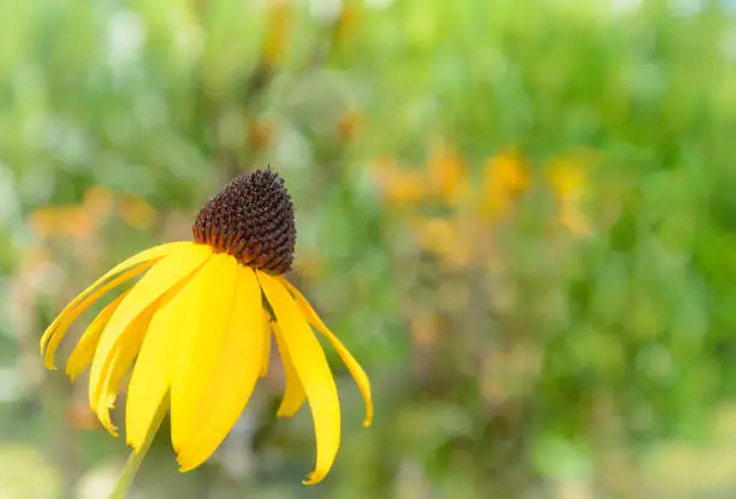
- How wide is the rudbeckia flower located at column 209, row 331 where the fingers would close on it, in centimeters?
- Something like 5.3 centimeters.
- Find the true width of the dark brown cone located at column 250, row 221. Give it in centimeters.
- I'd estimate 2.0 centimeters.
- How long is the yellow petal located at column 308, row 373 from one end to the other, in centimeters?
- Around 3.8 centimeters, longest side.
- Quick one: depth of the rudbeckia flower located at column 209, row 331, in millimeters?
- Roughly 220 millimeters from the viewpoint.
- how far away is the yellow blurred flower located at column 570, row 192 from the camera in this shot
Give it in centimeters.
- About 81.1 centimeters from the camera.
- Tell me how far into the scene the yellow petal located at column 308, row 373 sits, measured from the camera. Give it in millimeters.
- It's 223 millimeters away.
